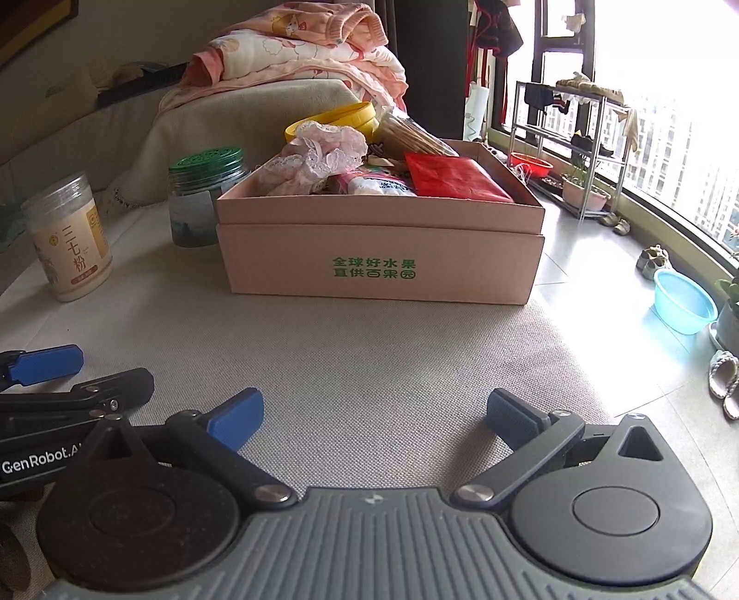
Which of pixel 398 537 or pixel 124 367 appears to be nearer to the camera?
pixel 398 537

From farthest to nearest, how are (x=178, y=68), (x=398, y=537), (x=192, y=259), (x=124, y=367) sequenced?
(x=178, y=68) > (x=192, y=259) > (x=124, y=367) > (x=398, y=537)

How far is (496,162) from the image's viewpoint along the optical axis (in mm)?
264

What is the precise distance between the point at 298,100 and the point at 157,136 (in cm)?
18.4

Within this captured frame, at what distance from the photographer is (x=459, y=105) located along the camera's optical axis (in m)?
0.86

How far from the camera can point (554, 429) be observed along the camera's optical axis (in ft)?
0.25

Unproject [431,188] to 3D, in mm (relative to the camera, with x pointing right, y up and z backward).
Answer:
(37, 75, -203)

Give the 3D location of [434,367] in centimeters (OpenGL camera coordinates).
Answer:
(3.2, -2.9, -17.2)

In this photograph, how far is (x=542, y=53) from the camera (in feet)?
6.82

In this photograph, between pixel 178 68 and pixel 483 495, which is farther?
pixel 178 68

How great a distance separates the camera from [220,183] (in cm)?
23.3

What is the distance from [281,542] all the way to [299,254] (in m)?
0.17

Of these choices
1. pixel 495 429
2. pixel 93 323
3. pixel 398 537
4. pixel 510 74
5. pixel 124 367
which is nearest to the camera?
pixel 398 537

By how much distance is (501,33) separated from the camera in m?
0.99

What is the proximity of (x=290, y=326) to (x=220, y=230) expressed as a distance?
0.246 feet

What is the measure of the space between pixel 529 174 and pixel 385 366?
254.5cm

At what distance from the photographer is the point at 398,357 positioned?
0.587ft

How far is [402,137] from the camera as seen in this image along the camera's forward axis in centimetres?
26.7

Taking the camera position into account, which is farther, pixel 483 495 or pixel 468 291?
pixel 468 291

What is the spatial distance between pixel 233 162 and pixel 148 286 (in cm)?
12.0

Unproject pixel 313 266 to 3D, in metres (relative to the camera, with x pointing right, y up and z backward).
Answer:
(-0.035, 0.026, -0.206)

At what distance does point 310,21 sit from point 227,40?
0.12 metres

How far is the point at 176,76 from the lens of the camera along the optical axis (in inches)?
28.41
